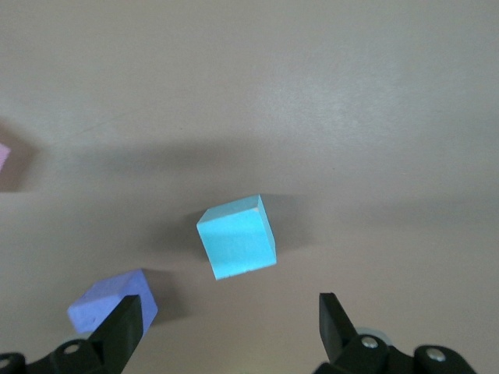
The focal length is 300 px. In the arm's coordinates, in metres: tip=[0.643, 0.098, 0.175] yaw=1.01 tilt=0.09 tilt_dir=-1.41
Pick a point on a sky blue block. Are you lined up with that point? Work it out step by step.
Sky blue block: at (236, 238)
Spot straight below the gripper: (246, 229)
Offset right in the image ≈ -0.010 m
Offset up in the image ≈ -0.009 m
Image right, in the arm's axes = (cos(yaw), sin(yaw)) = (cos(1.01), sin(1.01)) = (0.532, 0.847)
Image up, in the arm's axes = (-sin(yaw), cos(yaw)) = (-0.847, 0.532)
Move = offset right × image right + offset up × image up = -0.010 × (0.532, 0.847) + (-0.009) × (-0.847, 0.532) = (0.002, -0.013) m
New position = tip + move = (0.643, 0.098) + (0.002, -0.013) = (0.645, 0.085) m
Length of the move = √(0.002² + (-0.013)²) = 0.013 m
Lined up (within 0.02 m)? 0.013 < 0.02, so yes
